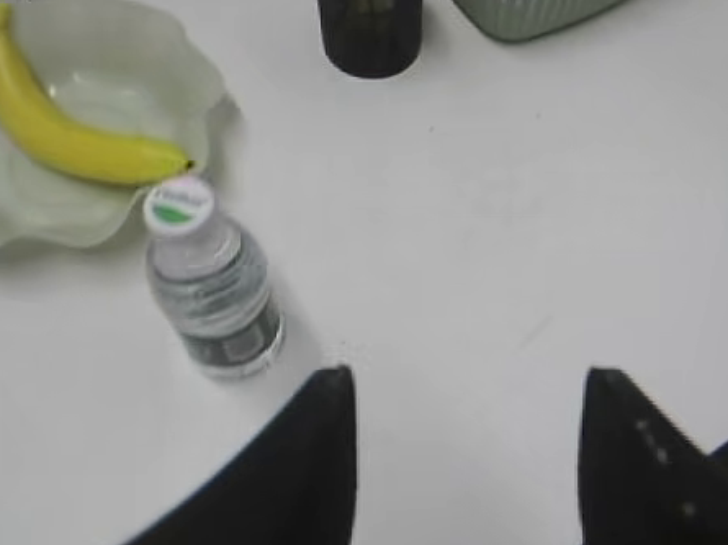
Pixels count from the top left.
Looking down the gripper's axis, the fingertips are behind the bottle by 25.5 centimeters.
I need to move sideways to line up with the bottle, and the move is 11.9 centimeters left.
